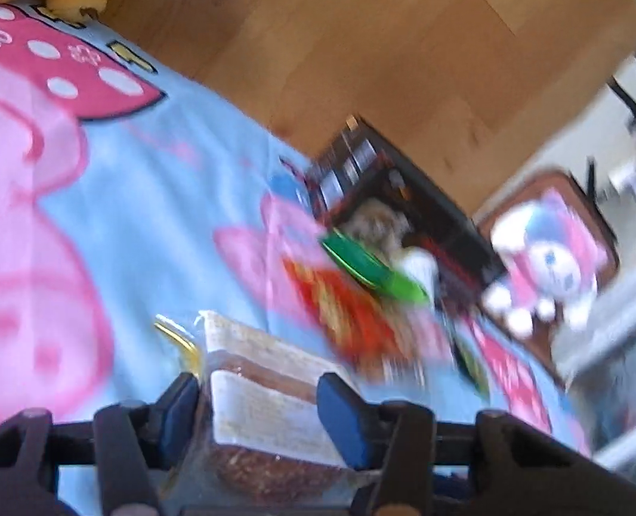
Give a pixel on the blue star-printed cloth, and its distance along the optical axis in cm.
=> Not visible
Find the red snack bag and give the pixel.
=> [339, 306]
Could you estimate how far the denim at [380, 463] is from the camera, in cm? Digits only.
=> Not in frame
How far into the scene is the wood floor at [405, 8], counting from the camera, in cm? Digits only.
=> 47.6
